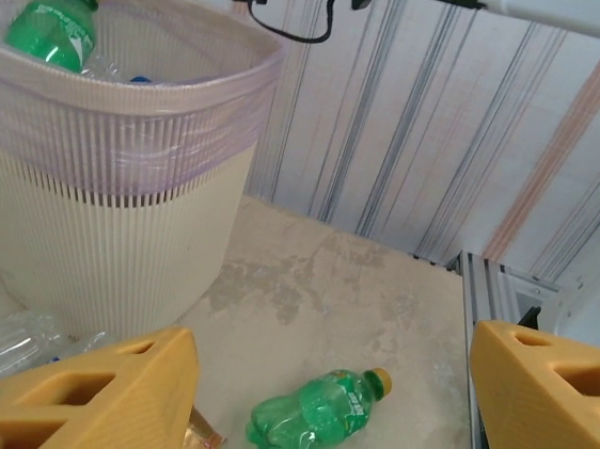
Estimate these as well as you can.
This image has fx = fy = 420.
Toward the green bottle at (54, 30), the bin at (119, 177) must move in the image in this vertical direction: up.
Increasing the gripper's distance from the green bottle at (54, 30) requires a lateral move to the right.
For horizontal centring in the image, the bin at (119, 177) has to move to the right.
